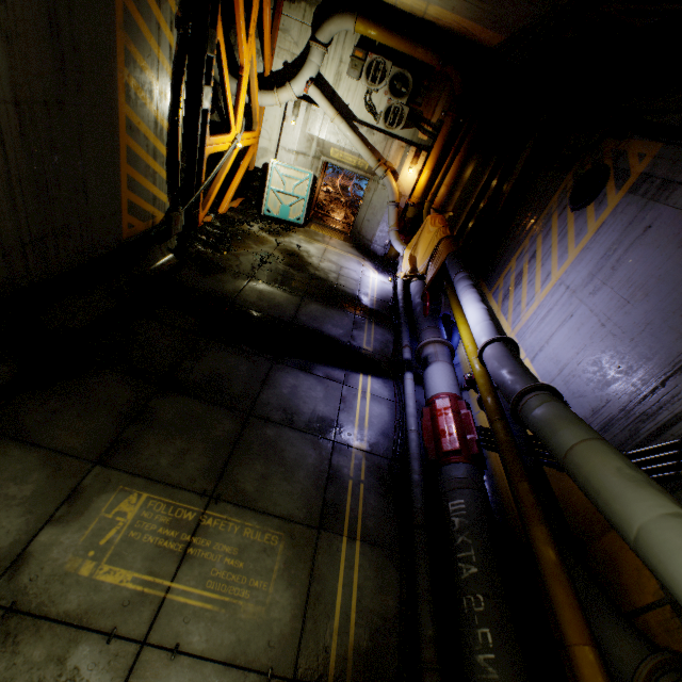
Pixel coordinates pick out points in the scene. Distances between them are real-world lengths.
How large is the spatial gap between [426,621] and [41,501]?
4.59m

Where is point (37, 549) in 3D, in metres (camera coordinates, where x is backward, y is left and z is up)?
(-3.52, 3.13, -2.15)

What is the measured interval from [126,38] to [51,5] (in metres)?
1.39

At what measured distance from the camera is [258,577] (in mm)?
3965

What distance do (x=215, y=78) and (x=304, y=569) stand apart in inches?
539

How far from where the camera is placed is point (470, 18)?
8609 millimetres

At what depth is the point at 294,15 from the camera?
1077 cm

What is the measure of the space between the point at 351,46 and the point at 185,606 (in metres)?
14.5

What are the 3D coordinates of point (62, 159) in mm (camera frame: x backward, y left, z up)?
(-4895, 4000, 2608)

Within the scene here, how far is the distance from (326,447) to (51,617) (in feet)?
11.9

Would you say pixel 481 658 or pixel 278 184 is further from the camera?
pixel 278 184

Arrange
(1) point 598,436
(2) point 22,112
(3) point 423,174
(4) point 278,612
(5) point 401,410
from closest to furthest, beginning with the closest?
(1) point 598,436
(4) point 278,612
(2) point 22,112
(5) point 401,410
(3) point 423,174

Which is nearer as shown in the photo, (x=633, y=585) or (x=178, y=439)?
(x=633, y=585)

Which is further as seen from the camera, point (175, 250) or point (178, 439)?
point (175, 250)

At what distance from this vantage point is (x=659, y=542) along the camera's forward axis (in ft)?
7.77

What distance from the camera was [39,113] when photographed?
14.3 feet

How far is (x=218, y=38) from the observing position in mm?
7809

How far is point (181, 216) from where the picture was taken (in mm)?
8594

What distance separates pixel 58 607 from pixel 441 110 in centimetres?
1475

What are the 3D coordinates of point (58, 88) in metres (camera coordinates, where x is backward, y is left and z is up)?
(-4.48, 3.71, 3.31)

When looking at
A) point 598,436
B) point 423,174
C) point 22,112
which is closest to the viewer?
point 598,436

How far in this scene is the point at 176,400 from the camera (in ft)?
18.0

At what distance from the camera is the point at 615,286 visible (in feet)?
16.4
